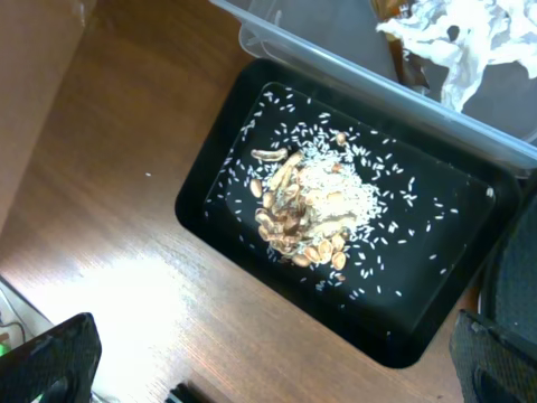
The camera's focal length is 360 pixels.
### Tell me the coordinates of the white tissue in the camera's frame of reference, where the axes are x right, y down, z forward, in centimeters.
(17.8, -13.6, 27.9)

